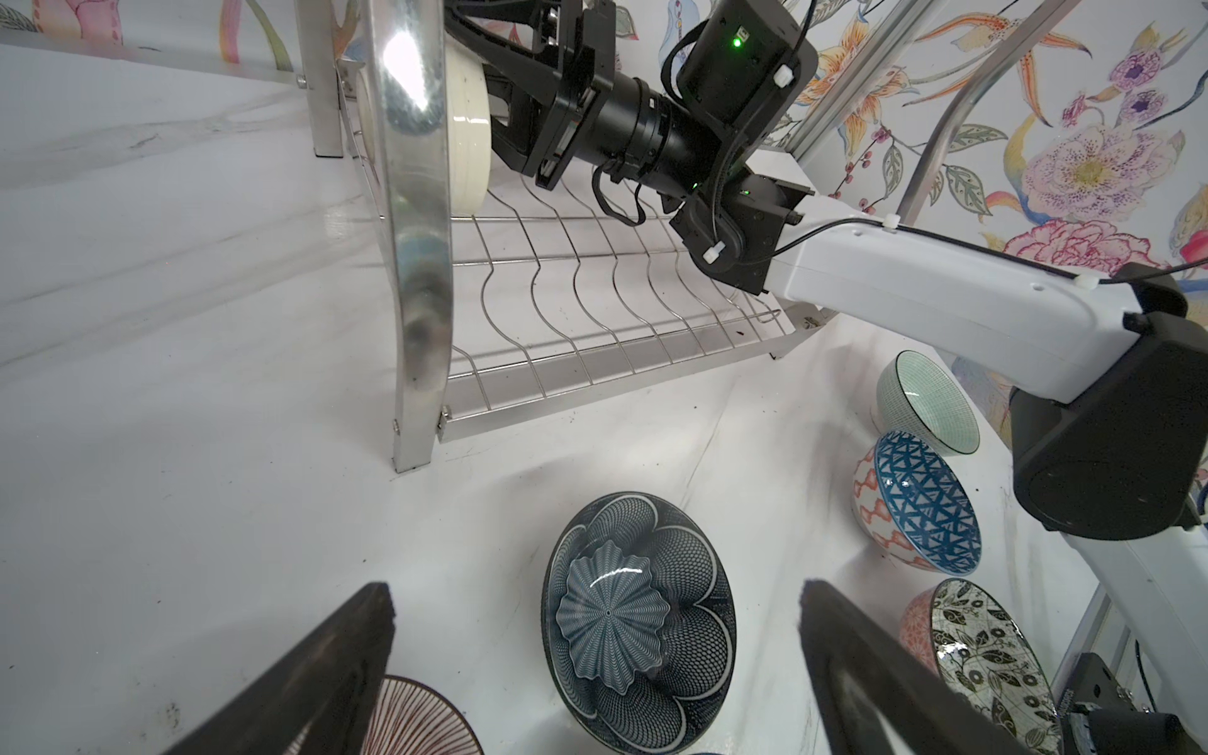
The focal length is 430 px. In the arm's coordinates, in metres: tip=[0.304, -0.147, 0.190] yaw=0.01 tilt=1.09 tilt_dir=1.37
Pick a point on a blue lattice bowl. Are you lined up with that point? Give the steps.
Blue lattice bowl: pixel (912, 507)
Spot straight below the gripper: (470, 647)
Error right in the picture ≈ 0.402 m
Error up in the picture ≈ 0.109 m
Picture right, in the arm's axes = (cos(yaw), sin(yaw)) = (cos(0.01), sin(0.01)) = (1.000, 0.010)
Picture up, in the arm's axes = (-sin(yaw), cos(yaw)) = (-0.010, 1.000)
Move = error right · picture right + error up · picture up = 0.402 · (1.000, 0.010) + 0.109 · (-0.010, 1.000) = (0.401, 0.113) m
Goal = tip + move = (0.304, -0.147) + (0.401, 0.113) = (0.705, -0.034) m
Length of the move = √(0.401² + 0.113²) = 0.417 m
Lined up (within 0.02 m)? 0.417 ≥ 0.02, so no
